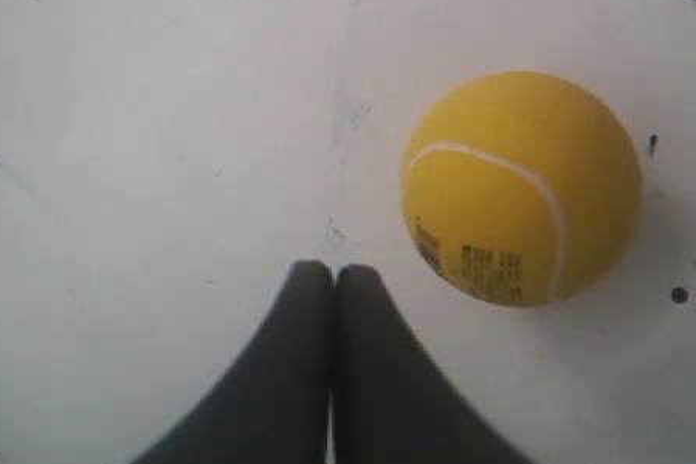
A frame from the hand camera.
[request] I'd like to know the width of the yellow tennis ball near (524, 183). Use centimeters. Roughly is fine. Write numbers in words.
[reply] six centimetres
